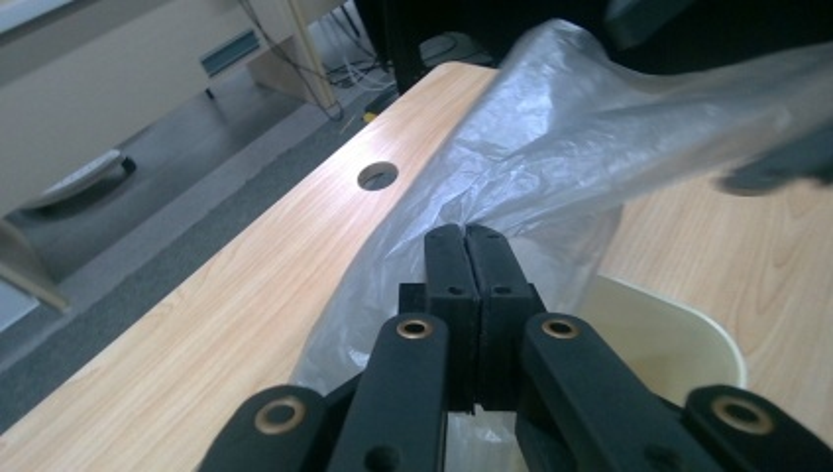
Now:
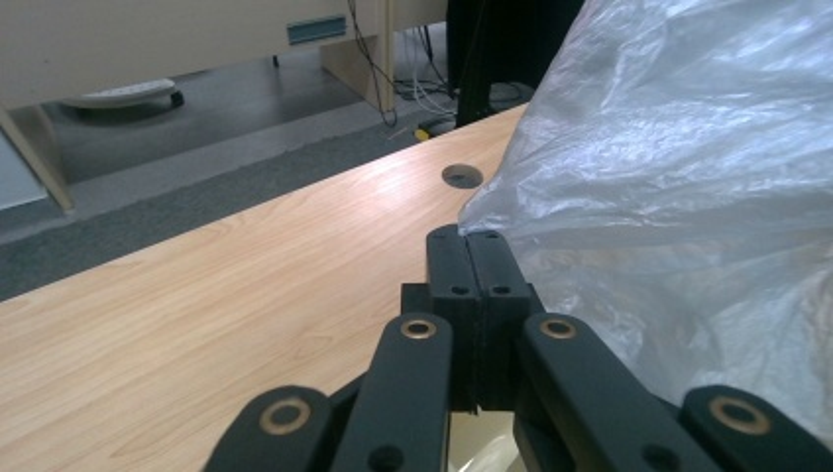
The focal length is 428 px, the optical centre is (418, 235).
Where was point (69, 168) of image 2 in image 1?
[52, 268]
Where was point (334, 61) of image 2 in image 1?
[264, 74]
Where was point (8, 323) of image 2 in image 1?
out of view
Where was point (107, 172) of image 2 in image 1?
[88, 259]
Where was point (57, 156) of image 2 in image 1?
[37, 261]
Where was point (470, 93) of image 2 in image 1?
[402, 60]
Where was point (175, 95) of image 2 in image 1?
[126, 162]
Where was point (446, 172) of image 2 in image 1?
[364, 175]
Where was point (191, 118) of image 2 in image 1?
[149, 179]
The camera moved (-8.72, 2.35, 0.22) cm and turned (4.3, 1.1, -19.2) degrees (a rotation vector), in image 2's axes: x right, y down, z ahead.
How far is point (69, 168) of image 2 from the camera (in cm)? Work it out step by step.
Same point in image 1: (52, 268)
Lens distortion: small
Corrected for the turn = (52, 268) rotated by (-4.3, -1.1, 19.2) degrees = (43, 175)
Disparity in x = 43 - 69 = -26 px
Pixels from centre = 43 - 418 = -375 px
Depth = (focal length × move right - pixels from centre × move ahead) / disparity = (428 × (-8.72) - (-375) × 0.22) / (-26) = (-3732.16 - (-82.5)) / (-26) = -3649.66 / (-26) = 140.4 cm
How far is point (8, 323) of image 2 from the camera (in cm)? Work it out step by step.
Same point in image 1: out of view, so can't triangulate
Depth ≈ 33.5 cm
